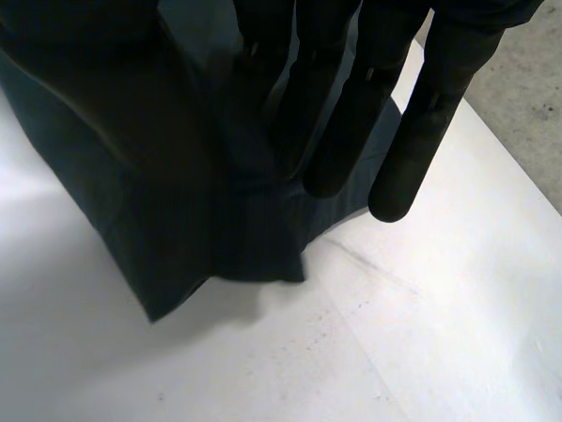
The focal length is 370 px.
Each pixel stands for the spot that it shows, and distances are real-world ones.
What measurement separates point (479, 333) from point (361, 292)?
11.2 cm

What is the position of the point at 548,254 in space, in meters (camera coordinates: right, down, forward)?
(0.312, 0.051, 0.436)

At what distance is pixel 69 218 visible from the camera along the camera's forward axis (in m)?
0.14

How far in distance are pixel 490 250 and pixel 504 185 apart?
0.582 ft

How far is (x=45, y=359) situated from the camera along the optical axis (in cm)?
11.5

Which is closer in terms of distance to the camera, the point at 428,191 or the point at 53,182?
the point at 53,182

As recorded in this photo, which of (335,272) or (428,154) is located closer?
(428,154)

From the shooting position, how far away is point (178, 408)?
12.8 cm

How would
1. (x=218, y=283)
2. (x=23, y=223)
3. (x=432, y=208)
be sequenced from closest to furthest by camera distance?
1. (x=23, y=223)
2. (x=218, y=283)
3. (x=432, y=208)

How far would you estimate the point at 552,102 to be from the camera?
555mm

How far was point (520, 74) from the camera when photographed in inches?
22.50

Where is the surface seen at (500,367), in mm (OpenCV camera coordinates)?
(150, 108, 255)

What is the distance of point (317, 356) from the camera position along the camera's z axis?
173 mm

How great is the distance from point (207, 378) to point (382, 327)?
111mm

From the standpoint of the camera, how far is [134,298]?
0.14 meters

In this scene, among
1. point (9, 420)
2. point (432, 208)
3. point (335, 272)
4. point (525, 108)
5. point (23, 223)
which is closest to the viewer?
point (9, 420)

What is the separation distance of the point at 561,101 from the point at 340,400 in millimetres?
594

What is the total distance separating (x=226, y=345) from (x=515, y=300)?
282 mm

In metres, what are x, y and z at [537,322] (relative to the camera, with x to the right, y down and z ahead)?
(0.220, 0.096, 0.321)

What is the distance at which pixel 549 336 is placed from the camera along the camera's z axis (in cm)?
32.1

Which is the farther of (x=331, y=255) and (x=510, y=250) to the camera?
(x=510, y=250)

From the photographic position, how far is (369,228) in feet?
0.83
